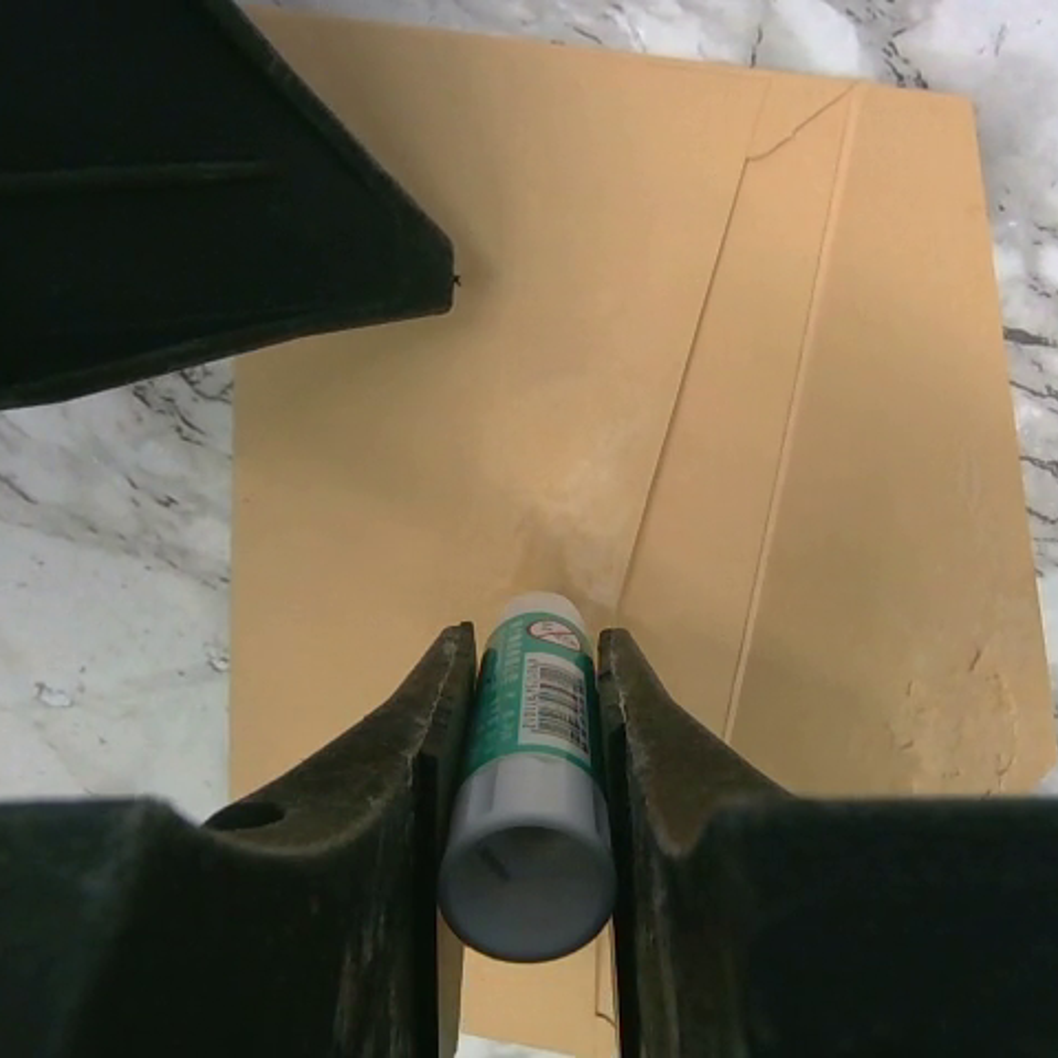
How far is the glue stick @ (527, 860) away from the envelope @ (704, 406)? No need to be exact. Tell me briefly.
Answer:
Straight-line distance, the glue stick @ (527, 860) to the envelope @ (704, 406): 100mm.
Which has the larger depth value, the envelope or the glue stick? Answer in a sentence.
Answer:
Of the envelope and the glue stick, the one farther from the camera is the envelope.
